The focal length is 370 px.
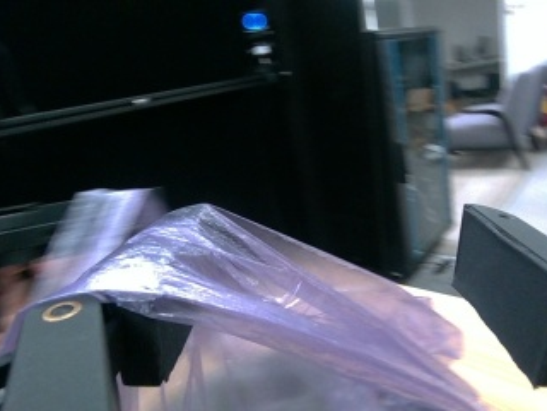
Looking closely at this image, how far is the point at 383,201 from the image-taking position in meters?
1.491

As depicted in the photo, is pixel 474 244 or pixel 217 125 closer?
pixel 474 244

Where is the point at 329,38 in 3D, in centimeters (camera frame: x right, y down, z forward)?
(20.8, -62.0, 136.4)

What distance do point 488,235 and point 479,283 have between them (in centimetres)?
1.2

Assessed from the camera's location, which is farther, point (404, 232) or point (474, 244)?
point (404, 232)

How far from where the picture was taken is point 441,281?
5.342 feet

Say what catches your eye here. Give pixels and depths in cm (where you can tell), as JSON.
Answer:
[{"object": "film", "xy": [284, 290]}, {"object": "office chair", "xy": [496, 120], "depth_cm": 273.9}]

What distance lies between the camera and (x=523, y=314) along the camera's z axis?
71 mm

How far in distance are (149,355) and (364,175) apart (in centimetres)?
144.7

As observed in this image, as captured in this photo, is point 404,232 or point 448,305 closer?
point 448,305

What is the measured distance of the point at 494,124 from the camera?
275.6 centimetres

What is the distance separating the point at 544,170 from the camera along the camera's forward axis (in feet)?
8.379

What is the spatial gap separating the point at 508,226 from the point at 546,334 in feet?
0.079

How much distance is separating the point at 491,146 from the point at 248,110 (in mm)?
2330

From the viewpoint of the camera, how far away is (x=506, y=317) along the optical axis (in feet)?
0.250

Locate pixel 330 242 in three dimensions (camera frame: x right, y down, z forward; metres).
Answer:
(0.260, 0.165, 1.658)

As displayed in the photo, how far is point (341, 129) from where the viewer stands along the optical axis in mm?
1455

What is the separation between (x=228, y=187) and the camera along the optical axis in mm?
1393
